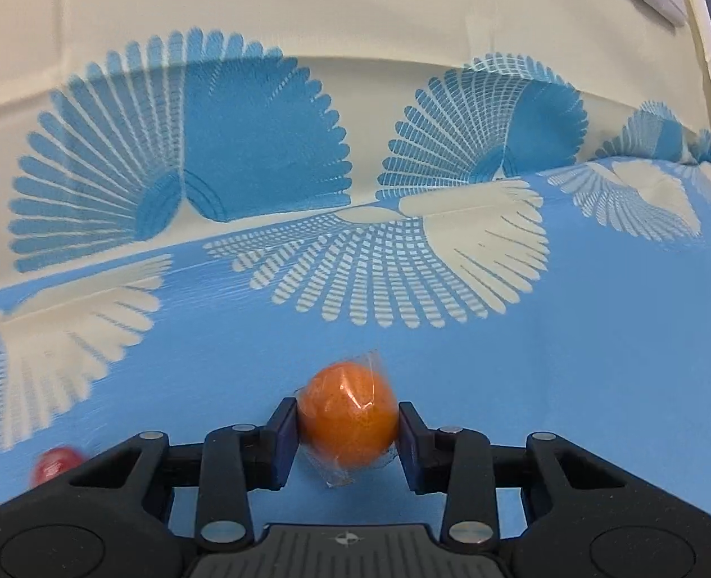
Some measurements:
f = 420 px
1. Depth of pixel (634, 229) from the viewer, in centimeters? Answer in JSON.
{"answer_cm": 33.0}
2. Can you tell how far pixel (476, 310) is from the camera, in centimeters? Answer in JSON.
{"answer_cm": 24.2}
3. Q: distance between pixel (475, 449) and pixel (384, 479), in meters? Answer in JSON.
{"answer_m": 0.087}
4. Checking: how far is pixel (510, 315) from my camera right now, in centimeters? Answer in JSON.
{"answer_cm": 23.9}
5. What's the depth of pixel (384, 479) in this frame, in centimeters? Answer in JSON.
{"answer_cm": 16.0}
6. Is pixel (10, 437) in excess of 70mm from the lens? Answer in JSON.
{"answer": true}
